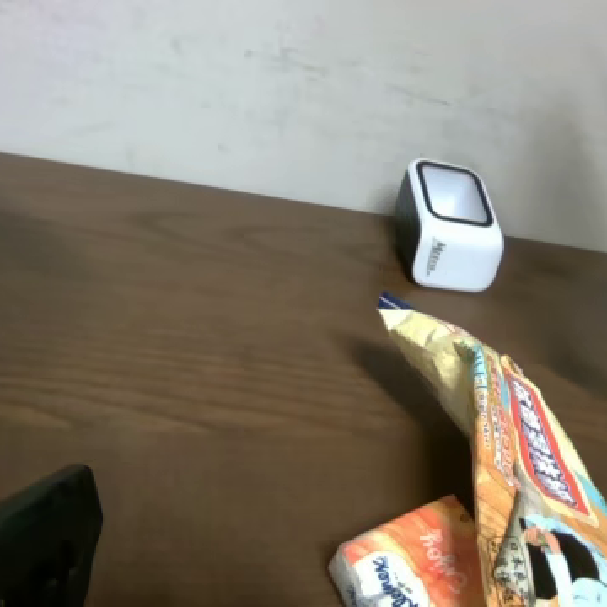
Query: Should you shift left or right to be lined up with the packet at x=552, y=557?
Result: right
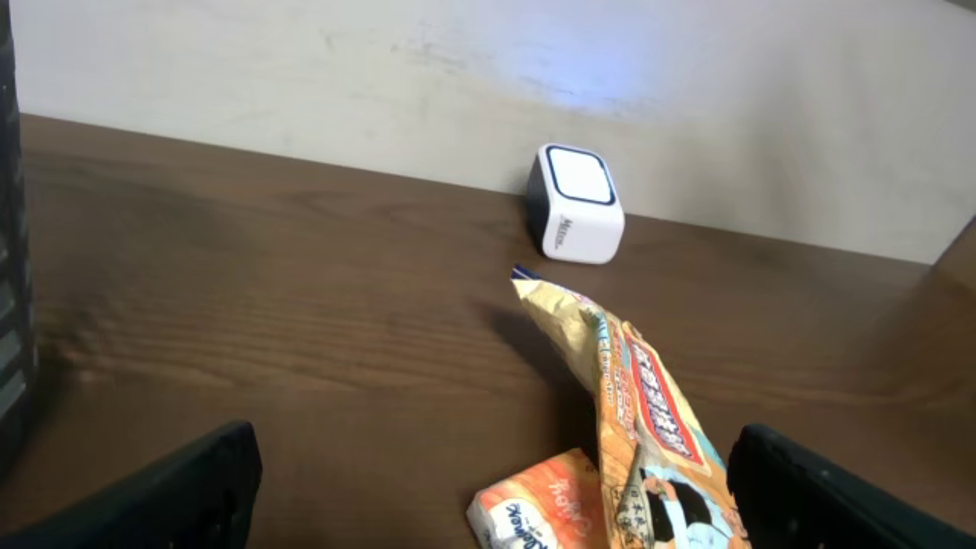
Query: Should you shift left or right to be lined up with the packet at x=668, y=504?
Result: right
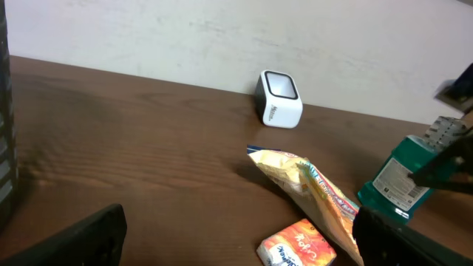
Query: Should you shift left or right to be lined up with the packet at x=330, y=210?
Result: right
